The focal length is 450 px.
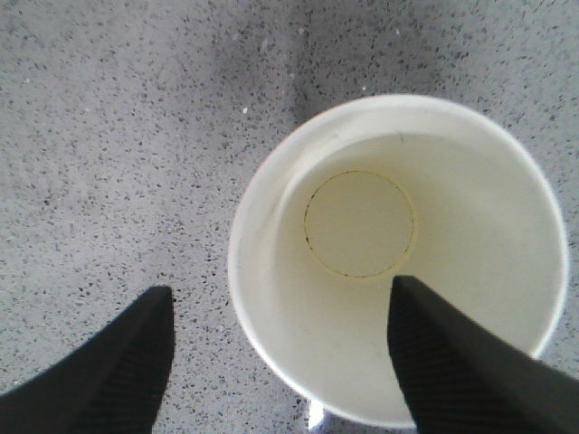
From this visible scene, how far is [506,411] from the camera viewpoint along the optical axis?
64 millimetres

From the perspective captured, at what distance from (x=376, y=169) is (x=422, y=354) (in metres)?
0.15

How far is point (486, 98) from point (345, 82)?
0.07 meters

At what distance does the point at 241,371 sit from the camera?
0.842 feet

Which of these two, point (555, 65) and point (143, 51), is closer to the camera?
point (555, 65)

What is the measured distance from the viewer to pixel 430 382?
94 millimetres

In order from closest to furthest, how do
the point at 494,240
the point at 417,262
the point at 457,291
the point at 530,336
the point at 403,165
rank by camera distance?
the point at 530,336 < the point at 494,240 < the point at 457,291 < the point at 403,165 < the point at 417,262

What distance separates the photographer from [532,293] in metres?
0.12

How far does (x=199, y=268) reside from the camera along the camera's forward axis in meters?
0.26

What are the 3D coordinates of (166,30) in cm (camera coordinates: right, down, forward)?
(-6.7, -10.0, 26.2)

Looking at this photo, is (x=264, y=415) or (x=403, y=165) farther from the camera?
(x=264, y=415)

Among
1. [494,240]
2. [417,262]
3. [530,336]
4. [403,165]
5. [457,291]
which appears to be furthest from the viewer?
[417,262]

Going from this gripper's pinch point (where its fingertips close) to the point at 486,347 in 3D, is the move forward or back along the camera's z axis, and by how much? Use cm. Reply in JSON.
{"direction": "back", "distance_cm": 3.7}

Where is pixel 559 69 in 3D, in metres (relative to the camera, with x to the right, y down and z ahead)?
(0.147, -0.070, 0.237)

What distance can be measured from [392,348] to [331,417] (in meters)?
0.16

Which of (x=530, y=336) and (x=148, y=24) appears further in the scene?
(x=148, y=24)

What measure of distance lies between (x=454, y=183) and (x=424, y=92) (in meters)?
0.10

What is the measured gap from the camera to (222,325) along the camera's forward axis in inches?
10.17

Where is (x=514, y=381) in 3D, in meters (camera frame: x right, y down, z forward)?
(0.037, 0.029, 0.072)

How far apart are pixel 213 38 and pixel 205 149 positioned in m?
0.07

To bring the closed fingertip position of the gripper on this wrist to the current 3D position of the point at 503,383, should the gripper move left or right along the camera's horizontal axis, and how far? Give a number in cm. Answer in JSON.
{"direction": "right", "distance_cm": 3.5}

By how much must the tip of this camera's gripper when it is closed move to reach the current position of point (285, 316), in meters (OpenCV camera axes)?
(0.001, 0.009, 0.030)

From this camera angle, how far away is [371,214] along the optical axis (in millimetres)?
249

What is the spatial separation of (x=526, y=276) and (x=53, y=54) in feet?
0.89

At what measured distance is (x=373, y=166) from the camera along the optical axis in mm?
230

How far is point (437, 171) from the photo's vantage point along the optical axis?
0.546 ft

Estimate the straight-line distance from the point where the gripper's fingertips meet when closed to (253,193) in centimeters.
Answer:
3.3
